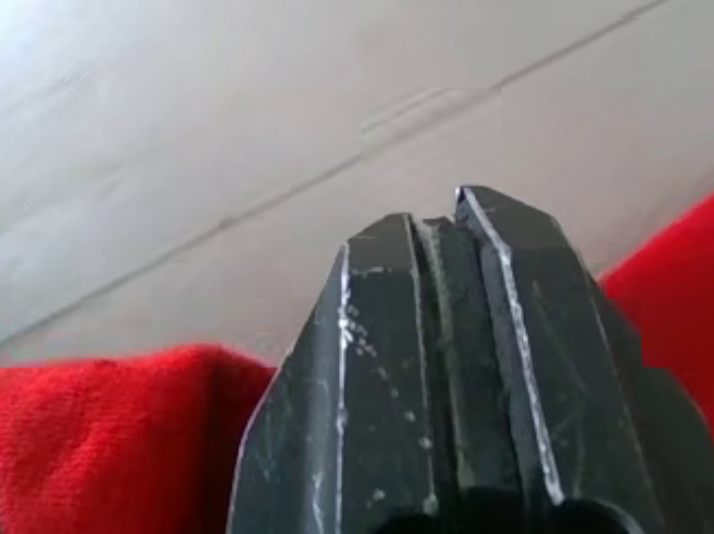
1. camera to the spot at (68, 71) distance pls
(in inches) Use a full sentence.
The camera sees the spot at (68, 71) at a depth of 5.7in.
2. Taking 2in as the threshold, is the spot at (557, 265) beyond it from the camera? Answer yes or no.
yes
3. Looking at this photo, what's the depth of the spot at (84, 467), in inches? Use a full sentence.
The range from the camera to the spot at (84, 467) is 3.1in.
4. Nearer to camera: the spot at (261, 112), or the spot at (147, 322)? Use a full sentence.
Of the spot at (261, 112) and the spot at (147, 322), nearest the camera position is the spot at (147, 322).
5. Distance, the spot at (68, 71) to the spot at (557, 265), in inches? Use a full sentence.
The distance of the spot at (68, 71) from the spot at (557, 265) is about 4.0in.
6. From the spot at (261, 112), how far is the spot at (49, 252), in inches? Use a full sentence.
The actual distance between the spot at (261, 112) and the spot at (49, 252) is close to 1.6in.
7. How far is the spot at (49, 252) from where the picture was taken, in inches? Use a full sentence.
The estimated depth of the spot at (49, 252) from the camera is 5.0in.
8. Please tell me the depth of the spot at (669, 239) as seen from the camera. (in inches) Use a full sentence.
The photo places the spot at (669, 239) at a depth of 4.9in.
